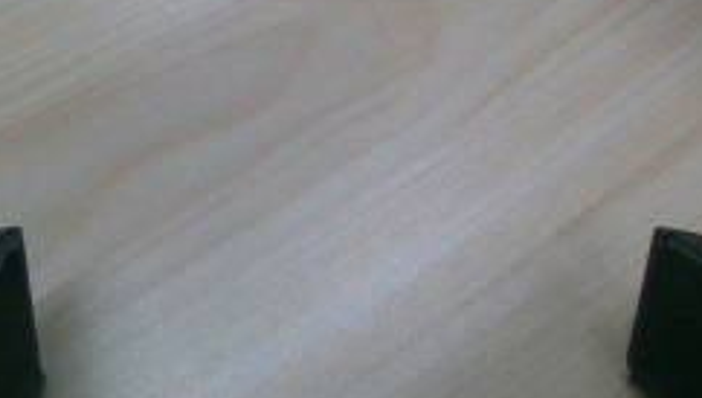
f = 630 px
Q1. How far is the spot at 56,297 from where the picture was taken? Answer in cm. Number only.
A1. 10.0

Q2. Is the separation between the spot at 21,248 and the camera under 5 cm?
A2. Nope

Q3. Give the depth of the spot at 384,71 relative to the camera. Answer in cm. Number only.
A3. 13.0

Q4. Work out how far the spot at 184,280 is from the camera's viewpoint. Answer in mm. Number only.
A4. 104

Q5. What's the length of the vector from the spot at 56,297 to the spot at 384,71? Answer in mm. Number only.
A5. 76

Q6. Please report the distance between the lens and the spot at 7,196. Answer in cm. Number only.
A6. 10.8

